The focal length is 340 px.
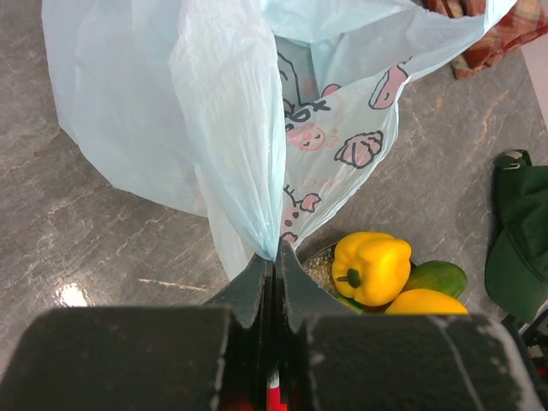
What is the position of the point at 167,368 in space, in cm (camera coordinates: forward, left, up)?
(3.0, 1.0, -1.5)

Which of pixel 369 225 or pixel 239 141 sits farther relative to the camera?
pixel 369 225

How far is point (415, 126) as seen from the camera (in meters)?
0.487

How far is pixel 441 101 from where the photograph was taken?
0.516m

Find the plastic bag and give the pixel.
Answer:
(145,103)

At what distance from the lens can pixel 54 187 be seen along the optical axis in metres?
0.293

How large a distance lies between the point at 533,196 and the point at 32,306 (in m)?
0.643

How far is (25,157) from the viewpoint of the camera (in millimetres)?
285

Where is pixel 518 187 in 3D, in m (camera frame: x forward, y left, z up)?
(0.516, -0.372, 0.029)

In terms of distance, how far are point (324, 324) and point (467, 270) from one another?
56.7 centimetres

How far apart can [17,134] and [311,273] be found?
1.019 ft

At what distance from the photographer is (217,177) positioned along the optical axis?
12.7 cm

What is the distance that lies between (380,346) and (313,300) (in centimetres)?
5.4

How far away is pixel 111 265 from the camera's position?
308 mm

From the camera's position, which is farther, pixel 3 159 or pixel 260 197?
pixel 3 159

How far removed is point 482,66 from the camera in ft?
1.784

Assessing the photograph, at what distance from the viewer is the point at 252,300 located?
0.277 ft
